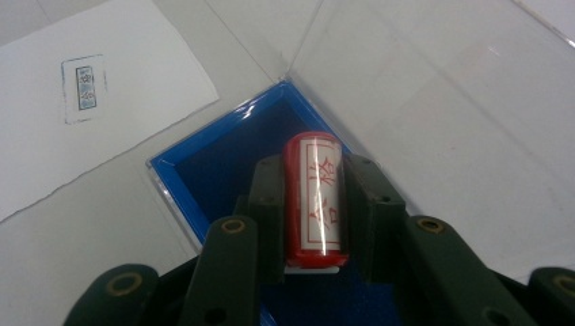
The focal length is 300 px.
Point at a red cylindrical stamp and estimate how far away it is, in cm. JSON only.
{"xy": [316, 227], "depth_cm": 8.8}
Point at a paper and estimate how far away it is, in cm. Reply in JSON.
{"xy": [56, 144], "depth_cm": 15.6}
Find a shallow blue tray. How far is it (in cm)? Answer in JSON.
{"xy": [204, 167], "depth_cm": 14.1}
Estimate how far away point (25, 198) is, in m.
0.145
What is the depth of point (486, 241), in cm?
15.1
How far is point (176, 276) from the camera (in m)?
0.066
